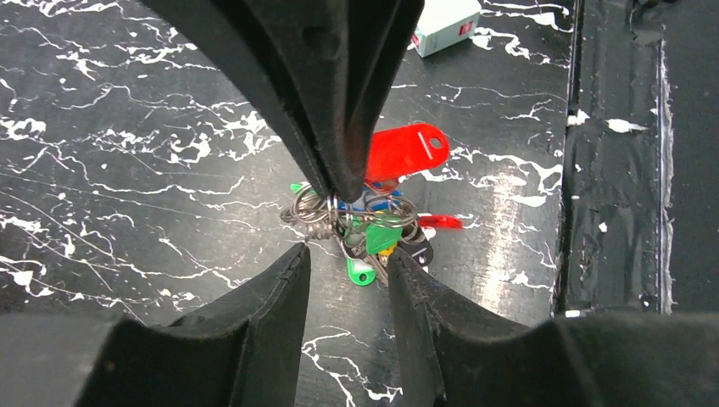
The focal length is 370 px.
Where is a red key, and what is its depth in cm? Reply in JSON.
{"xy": [410, 147], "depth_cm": 15.2}
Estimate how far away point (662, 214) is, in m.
0.275
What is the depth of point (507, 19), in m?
0.341
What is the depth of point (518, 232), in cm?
28.6
